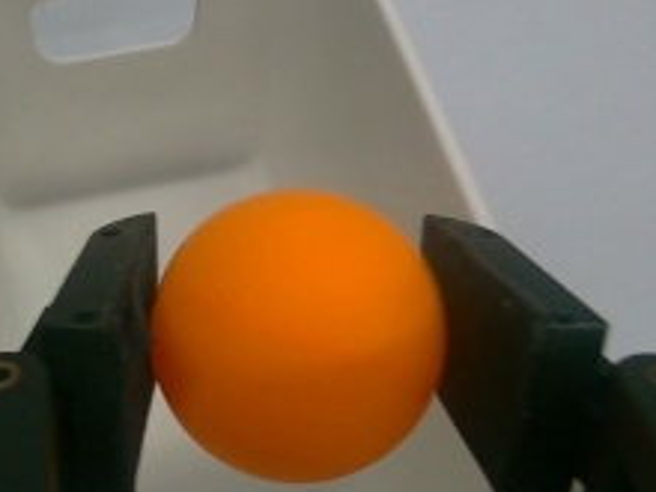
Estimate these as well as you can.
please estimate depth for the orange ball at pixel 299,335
0.082 m
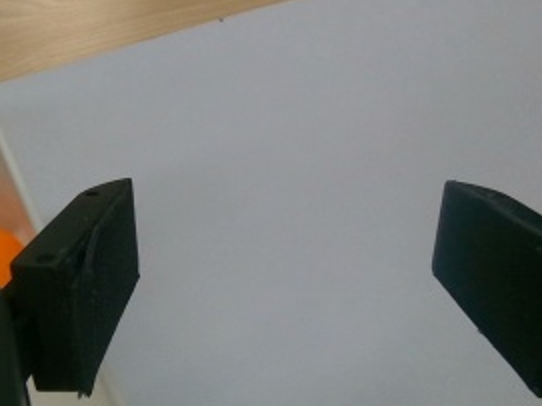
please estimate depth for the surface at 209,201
0.269 m
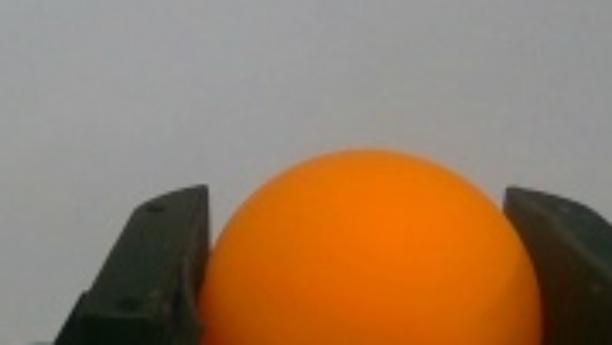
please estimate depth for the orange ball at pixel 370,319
0.079 m
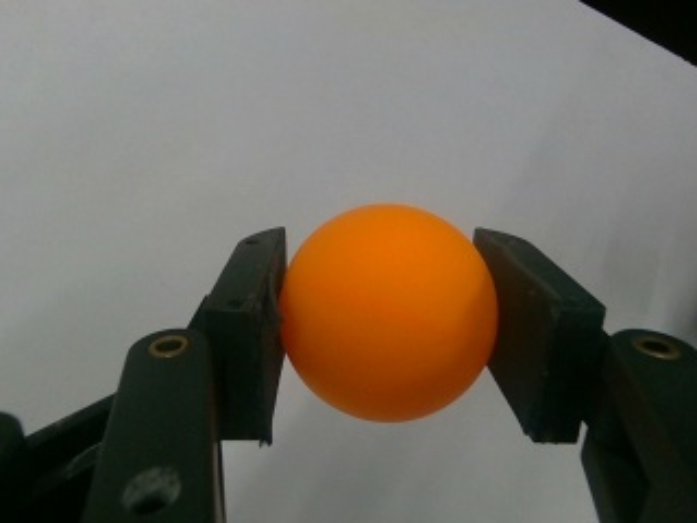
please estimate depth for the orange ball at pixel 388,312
0.081 m
